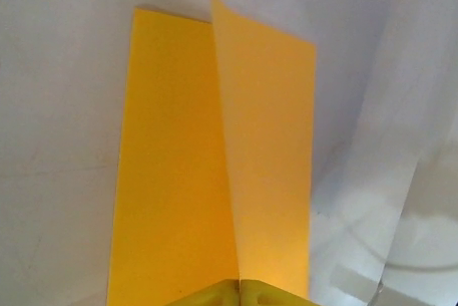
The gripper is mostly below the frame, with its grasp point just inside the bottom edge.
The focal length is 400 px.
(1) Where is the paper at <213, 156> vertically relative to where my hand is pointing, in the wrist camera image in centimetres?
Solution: Offset is 1.9 centimetres up.
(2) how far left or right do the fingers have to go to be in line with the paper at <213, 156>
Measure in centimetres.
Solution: About 0.8 centimetres to the left.
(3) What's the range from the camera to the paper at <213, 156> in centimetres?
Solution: The depth is 12.2 centimetres.
